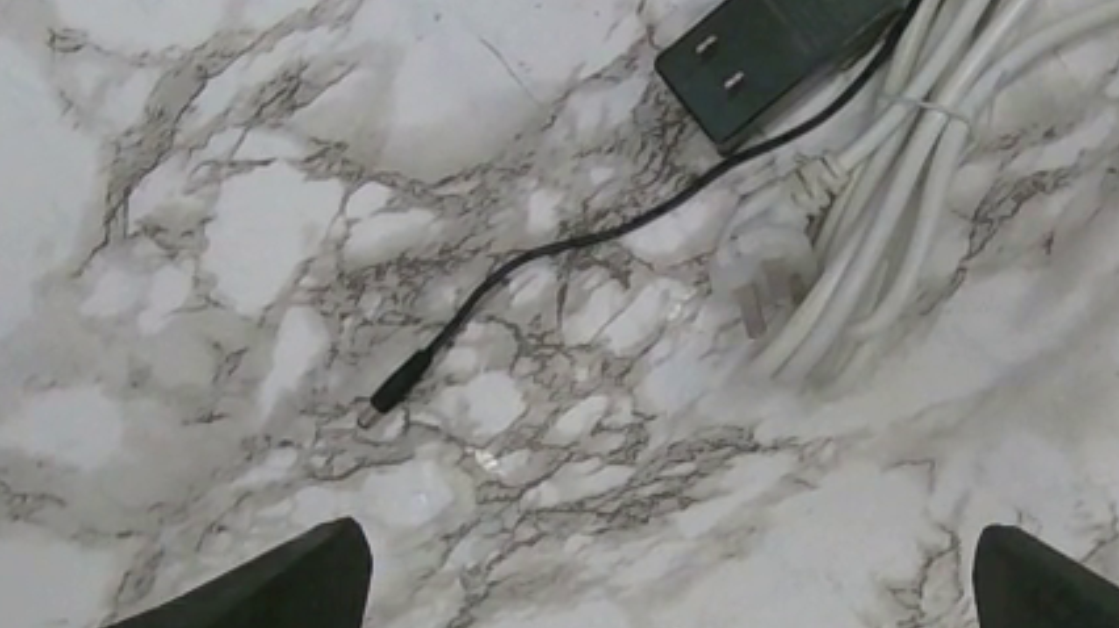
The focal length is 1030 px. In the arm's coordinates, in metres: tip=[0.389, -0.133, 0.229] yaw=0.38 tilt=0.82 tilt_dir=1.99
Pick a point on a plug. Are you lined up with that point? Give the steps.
Plug: at (786, 19)
Spot straight below the gripper: (724, 438)
Offset right in the image ~ 0.020 m
Offset up in the image ~ 0.126 m
Image right, in the arm's axes = (cos(yaw), sin(yaw)) = (cos(0.38), sin(0.38)) = (0.929, 0.371)
Image up, in the arm's axes = (-sin(yaw), cos(yaw)) = (-0.371, 0.929)
Move = offset right * image right + offset up * image up = 0.020 * (0.929, 0.371) + 0.126 * (-0.371, 0.929) = (-0.028, 0.124) m
New position = tip + move = (0.389, -0.133) + (-0.028, 0.124) = (0.361, -0.009) m
Distance to move = sqrt((-0.028)**2 + 0.124**2) = 0.127 m
Lined up (within 0.02 m)? 0.127 >= 0.02, so no
